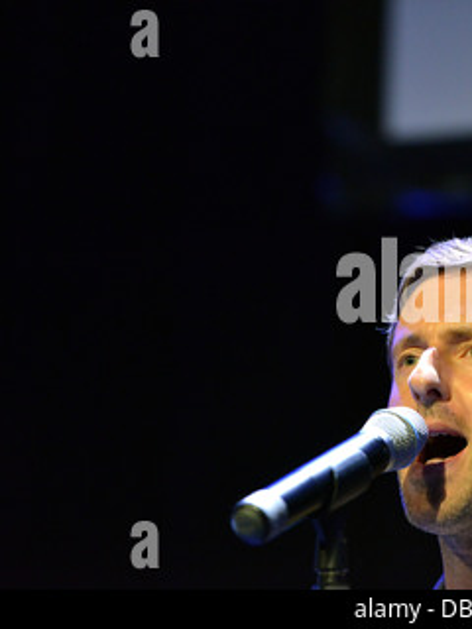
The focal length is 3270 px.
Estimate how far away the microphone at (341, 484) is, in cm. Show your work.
Edges: (239, 537), (423, 418)
Physical size across the view ≈ 16.3 cm
Size in the image = √((423 − 239)² + (537 − 418)²) = 219 px
Depth = focal length × physical size / size in the image = 3270 × 16.3 / 219 = 243.4 cm
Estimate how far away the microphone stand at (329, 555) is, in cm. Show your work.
Edges: (331, 513), (331, 590)
Physical size across the view ≈ 5.8 cm
Size in the image = 590 − 513 = 77 px
Depth = focal length × physical size / size in the image = 3270 × 5.8 / 77 = 246.3 cm
